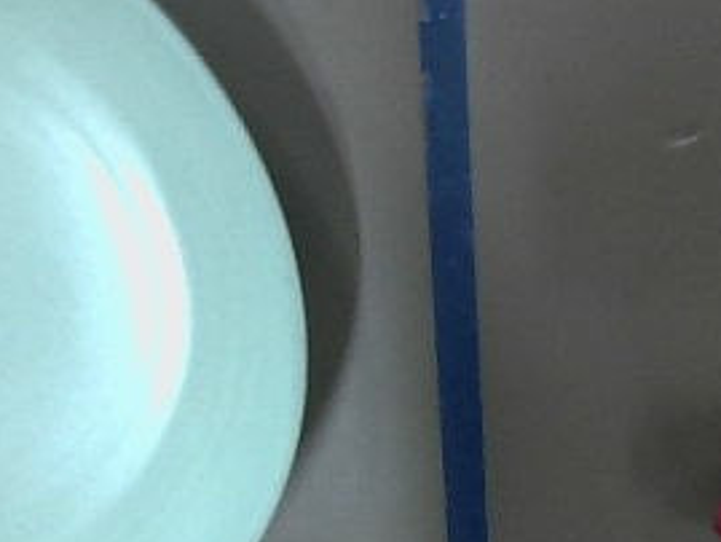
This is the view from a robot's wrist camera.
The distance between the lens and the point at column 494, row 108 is 267 mm.
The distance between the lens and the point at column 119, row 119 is 272 mm.
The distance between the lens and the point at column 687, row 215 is 267 mm.
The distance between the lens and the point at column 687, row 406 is 280 mm.
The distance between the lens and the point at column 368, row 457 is 295 mm.
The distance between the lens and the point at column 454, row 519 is 297 mm.
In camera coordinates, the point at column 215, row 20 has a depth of 272 mm.
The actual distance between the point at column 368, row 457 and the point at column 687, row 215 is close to 93 mm.
